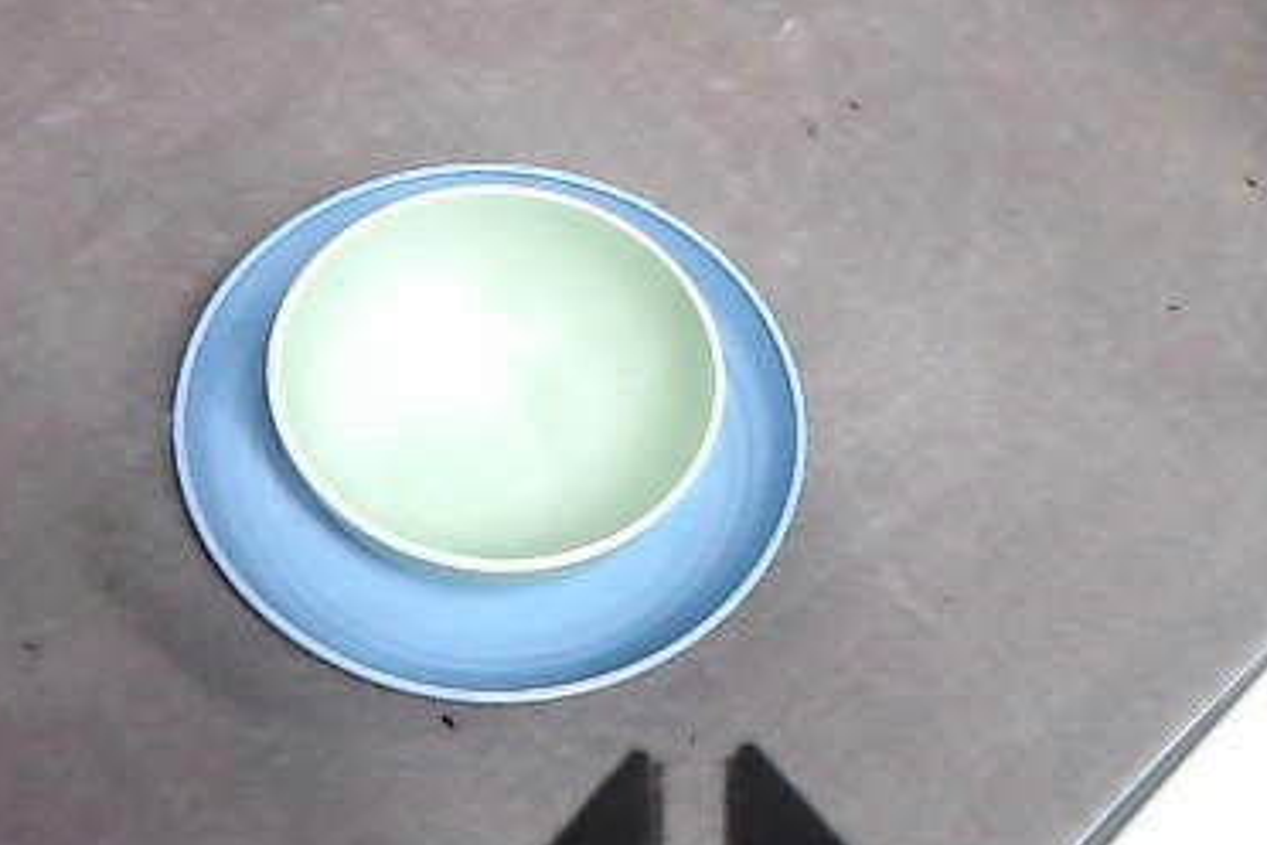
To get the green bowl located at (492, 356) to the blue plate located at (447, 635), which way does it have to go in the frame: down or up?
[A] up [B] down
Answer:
[B]
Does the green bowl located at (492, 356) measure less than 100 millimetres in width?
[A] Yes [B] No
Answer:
[B]
